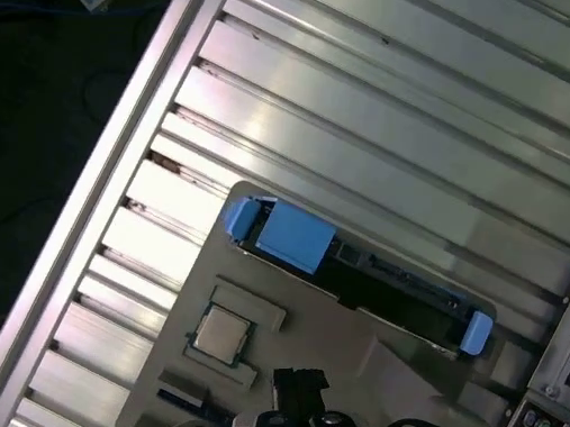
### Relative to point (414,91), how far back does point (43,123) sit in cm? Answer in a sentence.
I'd say 79.9 centimetres.

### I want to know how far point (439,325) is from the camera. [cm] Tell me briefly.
Depth: 18.2 centimetres.

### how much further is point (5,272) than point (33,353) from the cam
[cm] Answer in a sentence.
Point (5,272) sits 80.8 centimetres further back.

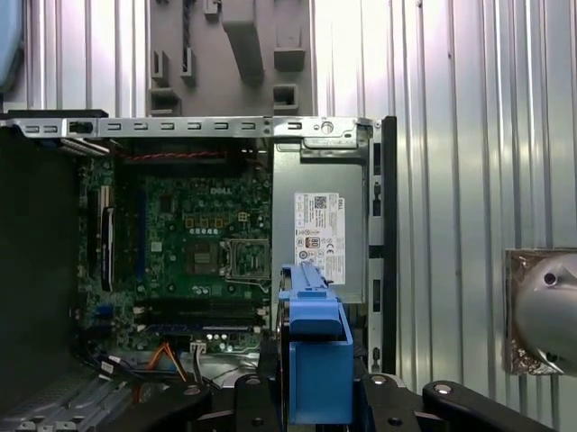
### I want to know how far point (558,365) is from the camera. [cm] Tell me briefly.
Depth: 41.9 centimetres.

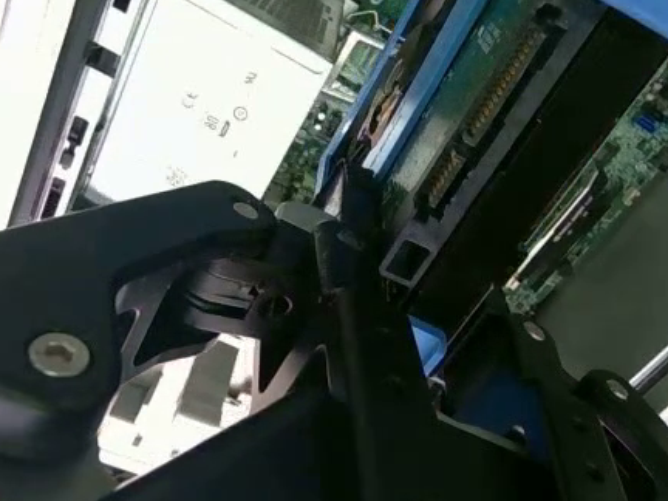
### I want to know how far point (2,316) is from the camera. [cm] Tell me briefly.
Depth: 7.0 centimetres.

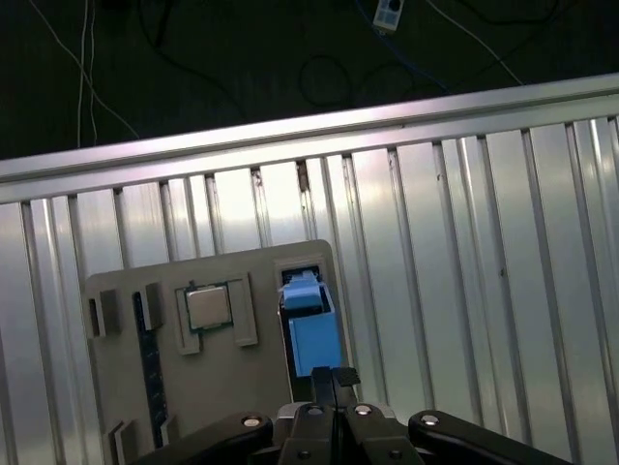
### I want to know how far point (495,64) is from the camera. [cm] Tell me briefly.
Depth: 119.4 centimetres.

